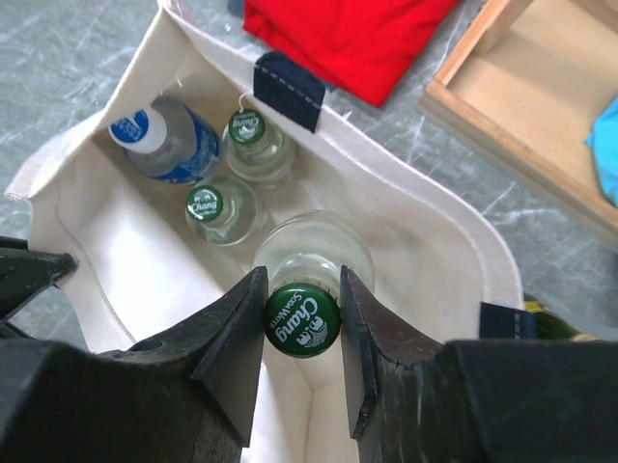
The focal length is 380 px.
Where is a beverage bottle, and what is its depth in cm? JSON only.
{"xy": [224, 212], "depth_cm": 28.9}
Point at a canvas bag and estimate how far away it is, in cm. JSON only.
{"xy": [147, 274], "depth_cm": 26.5}
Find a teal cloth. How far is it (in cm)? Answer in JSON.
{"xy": [602, 140], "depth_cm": 43.8}
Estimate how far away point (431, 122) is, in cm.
45.4
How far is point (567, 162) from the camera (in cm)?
44.9
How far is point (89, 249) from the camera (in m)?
0.263
